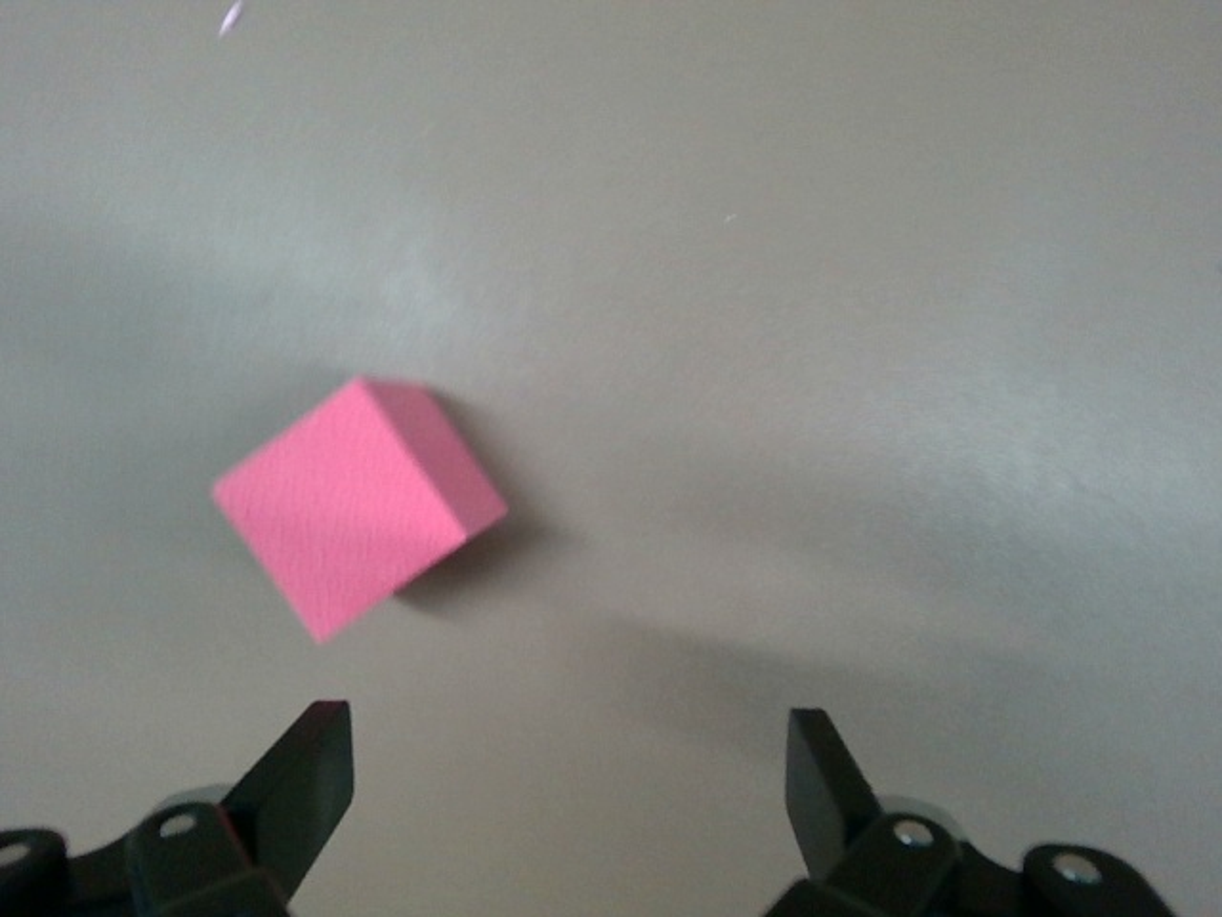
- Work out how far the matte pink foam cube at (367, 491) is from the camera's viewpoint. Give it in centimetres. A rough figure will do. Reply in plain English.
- The camera sees the matte pink foam cube at (367, 491) at a depth of 23 centimetres.
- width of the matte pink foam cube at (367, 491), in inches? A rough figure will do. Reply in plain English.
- The matte pink foam cube at (367, 491) is approximately 3 inches in width.
